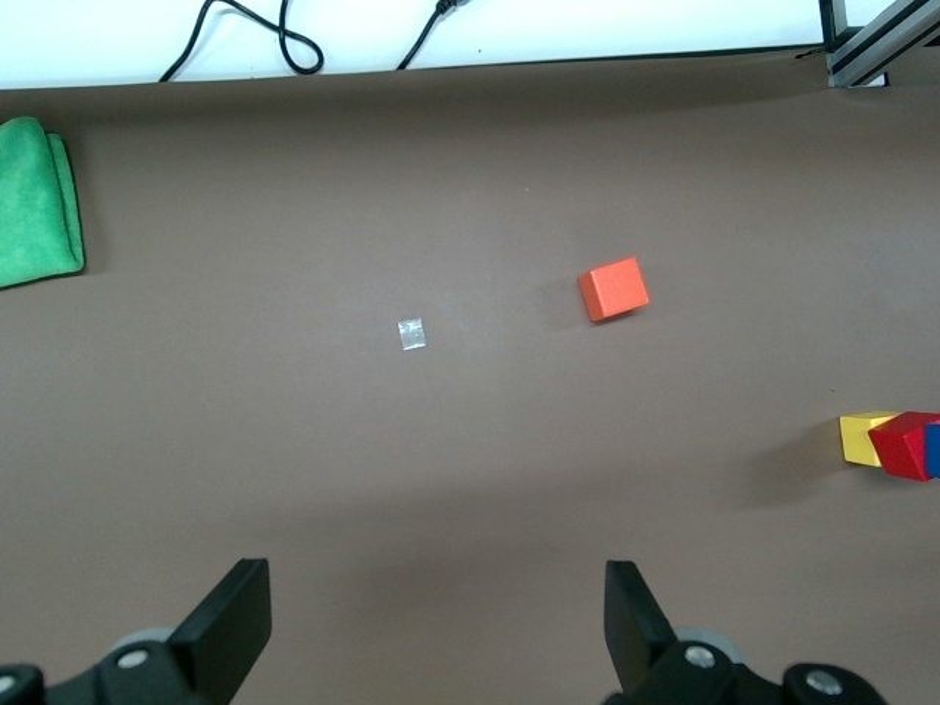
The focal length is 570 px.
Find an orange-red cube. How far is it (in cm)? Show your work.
Position in the image: (611, 287)
Endpoints: (585, 298), (642, 279)
Size in pixels = √((642 - 585)² + (298 - 279)²) = 60 px
Actual size ≈ 5.9 cm
Depth = focal length × actual size / size in pixels = 570 × 5.9 / 60 = 56.0 cm
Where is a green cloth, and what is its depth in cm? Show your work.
Position in the image: (40, 228)
Endpoints: (42, 128), (42, 278)
Size in pixels = 278 - 128 = 150 px
Actual size ≈ 15.1 cm
Depth = focal length × actual size / size in pixels = 570 × 15.1 / 150 = 57.4 cm
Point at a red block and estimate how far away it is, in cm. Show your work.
Position in the image: (899, 436)
Endpoints: (896, 474), (906, 413)
Size in pixels = √((906 - 896)² + (474 - 413)²) = 62 px
Actual size ≈ 6.4 cm
Depth = focal length × actual size / size in pixels = 570 × 6.4 / 62 = 58.8 cm
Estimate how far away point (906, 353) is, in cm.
63.1
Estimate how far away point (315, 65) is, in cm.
60.2
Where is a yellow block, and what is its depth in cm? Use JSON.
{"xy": [859, 451], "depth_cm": 60.1}
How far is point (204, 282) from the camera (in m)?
0.582
